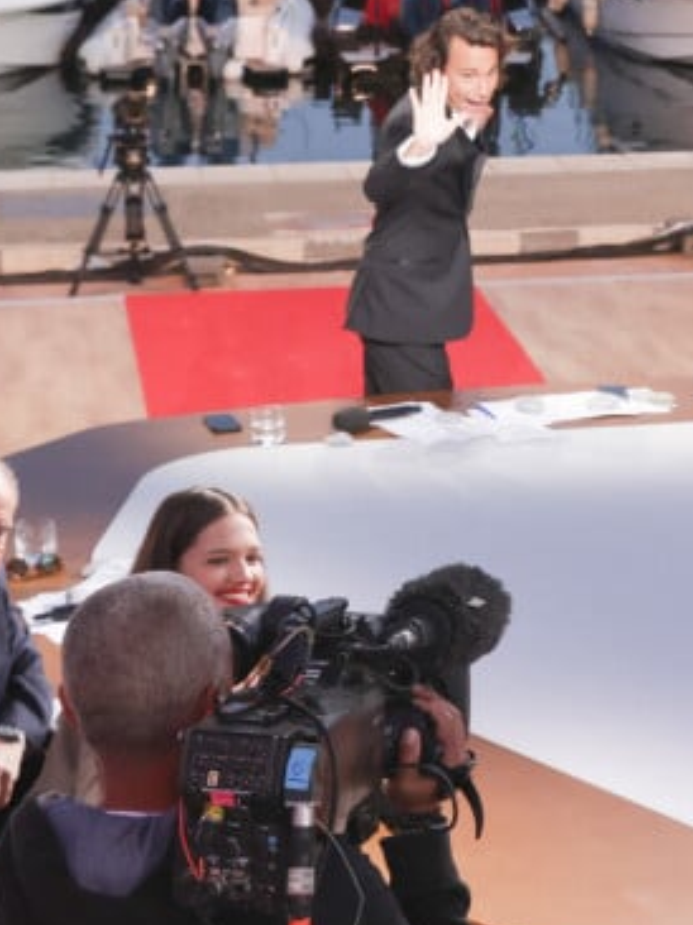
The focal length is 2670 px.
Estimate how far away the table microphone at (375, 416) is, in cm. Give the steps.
Edge pixels: (331, 417), (419, 412)
Actual size parallel to the image plane ≈ 23.4 cm
Size in the image = √((419 - 331)² + (417 - 412)²) = 88 px
Distance from the camera = focal length · actual size / size in the image = 2670 · 23.4 / 88 = 710.0 cm
